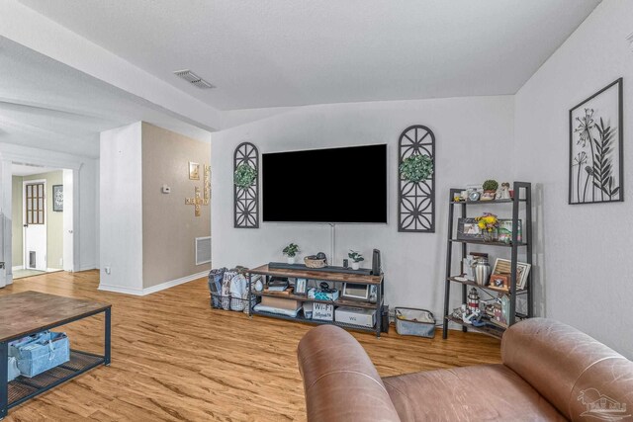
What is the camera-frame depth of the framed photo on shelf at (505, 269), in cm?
240.6
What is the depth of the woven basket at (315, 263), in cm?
316.4
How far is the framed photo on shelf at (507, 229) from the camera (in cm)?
240.6
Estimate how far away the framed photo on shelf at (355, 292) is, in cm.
290.2
